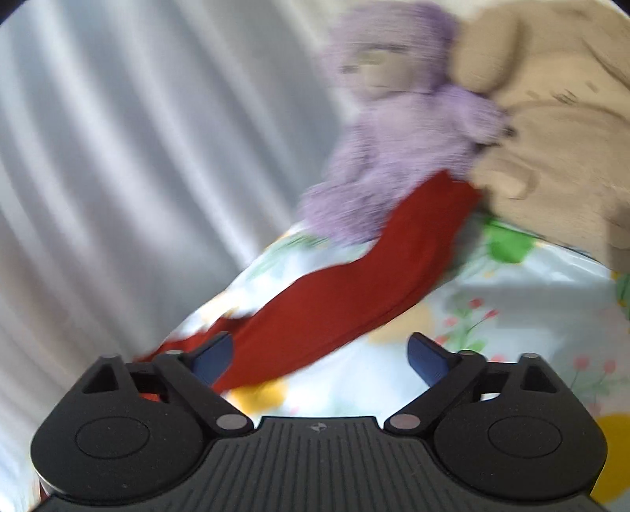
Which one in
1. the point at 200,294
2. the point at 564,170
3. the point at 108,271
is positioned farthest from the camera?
the point at 200,294

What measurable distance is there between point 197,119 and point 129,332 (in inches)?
16.25

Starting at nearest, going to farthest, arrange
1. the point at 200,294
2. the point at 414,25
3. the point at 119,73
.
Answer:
the point at 414,25 < the point at 119,73 < the point at 200,294

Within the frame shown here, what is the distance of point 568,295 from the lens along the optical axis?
0.590 feet

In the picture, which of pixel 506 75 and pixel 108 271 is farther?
pixel 108 271

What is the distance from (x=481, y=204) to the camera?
294 mm

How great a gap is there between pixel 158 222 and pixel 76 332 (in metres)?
0.285

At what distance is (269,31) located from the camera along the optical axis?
1.357ft

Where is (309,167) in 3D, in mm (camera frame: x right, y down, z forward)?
(-24, -185, 544)

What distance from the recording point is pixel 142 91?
0.355m

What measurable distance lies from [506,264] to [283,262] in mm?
315

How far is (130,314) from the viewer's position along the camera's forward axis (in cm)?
46.6

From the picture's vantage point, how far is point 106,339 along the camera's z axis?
0.447m

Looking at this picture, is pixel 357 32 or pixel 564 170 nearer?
pixel 564 170

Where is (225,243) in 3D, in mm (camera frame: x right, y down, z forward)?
(-177, -38, 521)

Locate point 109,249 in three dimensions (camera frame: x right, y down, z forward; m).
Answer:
(-0.370, -0.025, 0.413)

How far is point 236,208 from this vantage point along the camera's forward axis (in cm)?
50.2

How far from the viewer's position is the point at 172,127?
402 mm

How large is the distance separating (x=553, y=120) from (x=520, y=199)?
0.095 meters

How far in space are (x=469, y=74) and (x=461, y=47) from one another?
1.45 inches

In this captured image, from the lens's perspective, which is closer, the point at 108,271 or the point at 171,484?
the point at 171,484

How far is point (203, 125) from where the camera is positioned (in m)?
0.423

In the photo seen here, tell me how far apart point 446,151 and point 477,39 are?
151 mm
